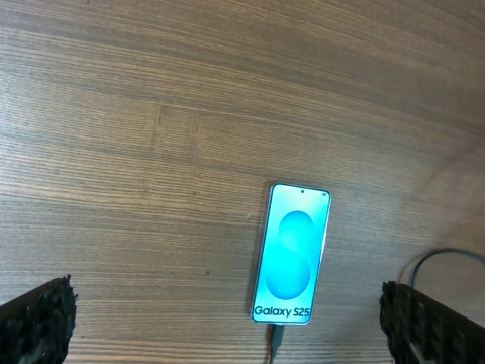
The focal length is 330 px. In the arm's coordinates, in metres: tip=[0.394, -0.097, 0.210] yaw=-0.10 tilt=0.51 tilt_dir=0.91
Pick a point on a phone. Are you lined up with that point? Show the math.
Phone: at (299, 203)
Spot straight below the gripper: (164, 212)
Error right in the picture ≈ 0.137 m
Error up in the picture ≈ 0.007 m
Picture right, in the arm's axes = (cos(yaw), sin(yaw)) = (cos(-0.10), sin(-0.10)) = (0.995, -0.100)
Picture up, in the arm's axes = (-sin(yaw), cos(yaw)) = (0.100, 0.995)
Move = error right · picture right + error up · picture up = 0.137 · (0.995, -0.100) + 0.007 · (0.100, 0.995) = (0.137, -0.007) m
Target = tip + move = (0.394, -0.097) + (0.137, -0.007) = (0.531, -0.104) m
Length of the move = √(0.137² + (-0.007)²) = 0.137 m
Lined up (within 0.02 m)? 0.137 ≥ 0.02, so no
